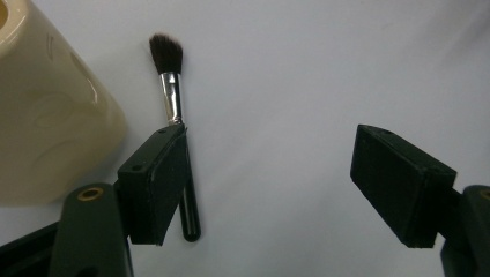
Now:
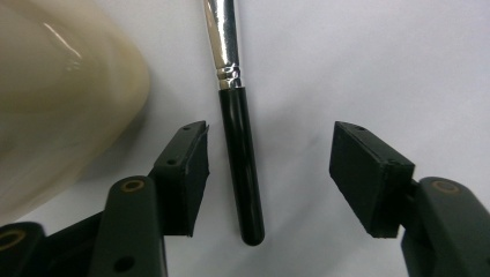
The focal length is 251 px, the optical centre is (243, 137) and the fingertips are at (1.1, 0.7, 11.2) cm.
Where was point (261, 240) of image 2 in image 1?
[199, 236]
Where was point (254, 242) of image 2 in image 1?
[192, 238]
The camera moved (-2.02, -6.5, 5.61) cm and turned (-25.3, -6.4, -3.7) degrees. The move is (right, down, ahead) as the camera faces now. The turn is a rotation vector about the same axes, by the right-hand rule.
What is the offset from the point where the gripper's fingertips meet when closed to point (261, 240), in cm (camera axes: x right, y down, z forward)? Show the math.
Same point in image 1: (199, 236)
Lens distortion: small
With the camera's turn undone = (199, 236) rotated by (25.3, 6.4, 3.7) degrees = (227, 118)
Disparity in y = 118 - 240 = -122 px
Pixels from centre = 118 - 137 = -19 px
Depth = (focal length · move down - pixels from centre · move ahead) / disparity = (251 · (-6.5) - (-19) · 5.61) / (-122) = (-1631.5 - (-106.59)) / (-122) = -1524.91 / (-122) = 12.5 cm
Right of the camera = (x - centre x) · depth / focal length = (261 - 243) · 12.5 / 251 = 0.9 cm
Down from the camera = (y - centre y) · depth / focal length = (240 - 137) · 12.5 / 251 = 5.1 cm
From the fingertips = (right, down, depth) - fingertips = (0.9, 5.1, 12.5) - (1.1, 0.7, 11.2) = (-0.2, 4.4, 1.3) cm
Between the fingers? no
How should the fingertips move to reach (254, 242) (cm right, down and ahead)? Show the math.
Same point in image 1: (192, 238)
Lens distortion: small
With the camera's turn undone = (192, 238) rotated by (25.3, 6.4, 3.7) degrees = (221, 119)
Disparity in y = 119 - 242 = -123 px
Pixels from centre = 119 - 137 = -18 px
Depth = (focal length · move down - pixels from centre · move ahead) / disparity = (251 · (-6.5) - (-18) · 5.61) / (-123) = (-1631.5 - (-100.98)) / (-123) = -1530.52 / (-123) = 12.4 cm
Right of the camera = (x - centre x) · depth / focal length = (254 - 243) · 12.4 / 251 = 0.5 cm
Down from the camera = (y - centre y) · depth / focal length = (242 - 137) · 12.4 / 251 = 5.2 cm
From the fingertips = (right, down, depth) - fingertips = (0.5, 5.2, 12.4) - (1.1, 0.7, 11.2) = (-0.6, 4.5, 1.2) cm
Between the fingers? no
